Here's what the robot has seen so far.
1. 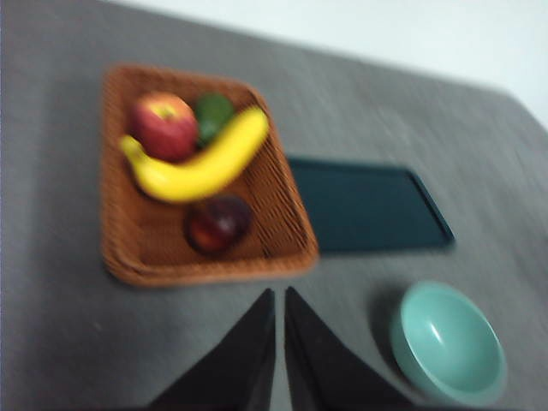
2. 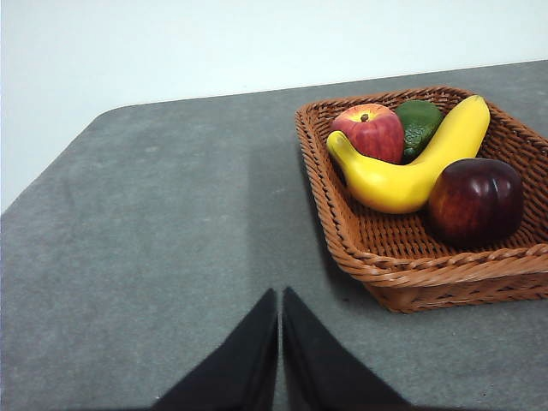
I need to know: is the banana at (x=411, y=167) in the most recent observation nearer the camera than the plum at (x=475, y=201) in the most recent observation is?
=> No.
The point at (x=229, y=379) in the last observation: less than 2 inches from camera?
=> No.
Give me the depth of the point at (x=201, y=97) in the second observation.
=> It's roughly 27.6 inches from the lens.
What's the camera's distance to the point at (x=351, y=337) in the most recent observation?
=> Estimated at 9.7 inches.
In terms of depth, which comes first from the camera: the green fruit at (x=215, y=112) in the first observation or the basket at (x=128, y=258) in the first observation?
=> The basket is closer.
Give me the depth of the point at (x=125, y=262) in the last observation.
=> Looks like 12.9 inches.
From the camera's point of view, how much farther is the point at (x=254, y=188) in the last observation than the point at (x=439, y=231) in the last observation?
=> Just about 4.8 inches.
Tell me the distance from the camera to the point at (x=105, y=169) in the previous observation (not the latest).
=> Depth: 13.9 inches.
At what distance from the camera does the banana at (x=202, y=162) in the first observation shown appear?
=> Depth: 16.4 inches.
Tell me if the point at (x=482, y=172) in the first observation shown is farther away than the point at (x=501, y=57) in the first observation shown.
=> No.
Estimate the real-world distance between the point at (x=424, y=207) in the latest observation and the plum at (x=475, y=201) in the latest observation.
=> Approximately 2.2 inches.
